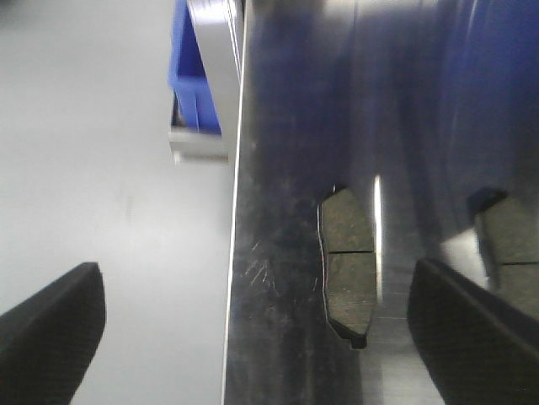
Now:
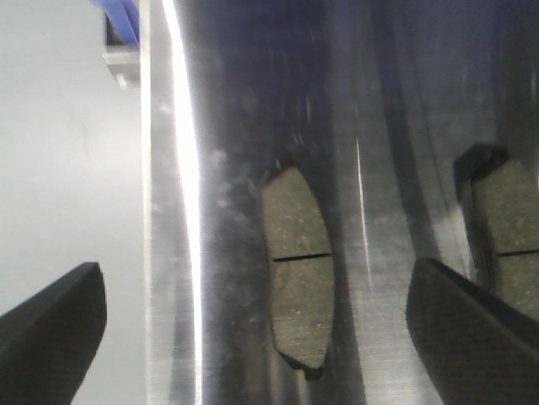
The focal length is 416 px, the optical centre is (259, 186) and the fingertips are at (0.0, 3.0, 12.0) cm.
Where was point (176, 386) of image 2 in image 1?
[248, 344]
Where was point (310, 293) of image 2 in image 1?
[358, 277]
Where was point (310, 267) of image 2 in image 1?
[358, 259]
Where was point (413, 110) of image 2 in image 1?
[432, 161]
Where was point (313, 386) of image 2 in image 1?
[358, 355]
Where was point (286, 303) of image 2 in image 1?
[339, 283]
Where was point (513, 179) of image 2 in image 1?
[511, 210]
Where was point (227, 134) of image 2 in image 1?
[296, 166]
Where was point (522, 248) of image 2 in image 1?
[520, 259]
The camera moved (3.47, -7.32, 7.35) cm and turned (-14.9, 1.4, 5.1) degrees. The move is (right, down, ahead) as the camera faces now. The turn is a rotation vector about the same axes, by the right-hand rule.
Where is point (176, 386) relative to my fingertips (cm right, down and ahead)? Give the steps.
Match in image 1: (248, 344)
Lens distortion: small
Corrected for the turn = (248, 344) rotated by (14.9, -1.4, -5.1) degrees = (247, 230)
Disparity in y = 230 - 386 = -156 px
Pixels from centre = 230 - 186 = 44 px
Depth = (focal length * move down - pixels from centre * move ahead) / disparity = (416 * (-7.32) - 44 * 7.35) / (-156) = (-3045.12 - 323.4) / (-156) = -3368.52 / (-156) = 21.6 cm
Right of the camera: about -4.2 cm
Down from the camera: about 10.2 cm
From the fingertips = (right, down, depth) - fingertips = (-4.2, 10.2, 21.6) - (0.0, 3.0, 12.0) = (-4.2, 7.2, 9.6) cm
Would closing now pinch that exact spot? no
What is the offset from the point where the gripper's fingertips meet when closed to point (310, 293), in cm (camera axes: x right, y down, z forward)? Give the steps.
Match in image 1: (358, 277)
Lens distortion: small
Corrected for the turn = (358, 277) rotated by (14.9, -1.4, -5.1) degrees = (348, 159)
Disparity in y = 159 - 293 = -134 px
Pixels from centre = 159 - 186 = -27 px
Depth = (focal length * move down - pixels from centre * move ahead) / disparity = (416 * (-7.32) - (-27) * 7.35) / (-134) = (-3045.12 - (-198.45)) / (-134) = -2846.67 / (-134) = 21.2 cm
Right of the camera = (x - centre x) * depth / focal length = (310 - 259) * 21.2 / 416 = 2.6 cm
Down from the camera = (y - centre y) * depth / focal length = (293 - 186) * 21.2 / 416 = 5.5 cm
From the fingertips = (right, down, depth) - fingertips = (2.6, 5.5, 21.2) - (0.0, 3.0, 12.0) = (2.6, 2.5, 9.2) cm
Would closing now pinch that exact spot? no
